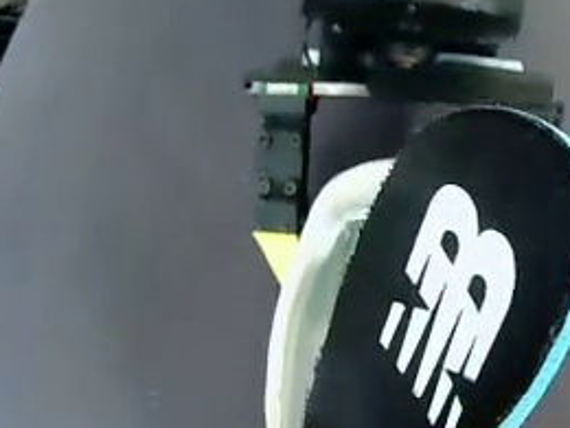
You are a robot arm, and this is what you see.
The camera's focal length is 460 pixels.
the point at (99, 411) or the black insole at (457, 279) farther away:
point at (99, 411)
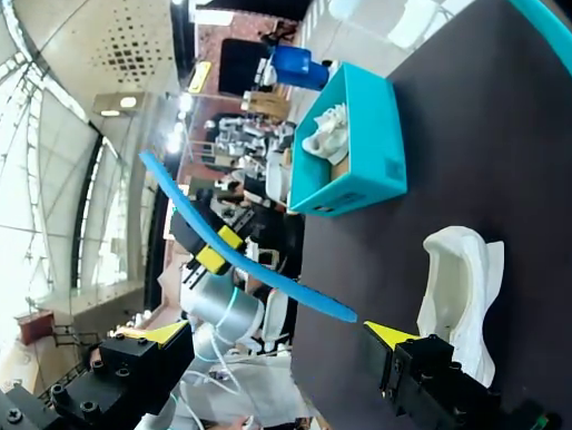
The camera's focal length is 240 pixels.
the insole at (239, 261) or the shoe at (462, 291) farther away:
shoe
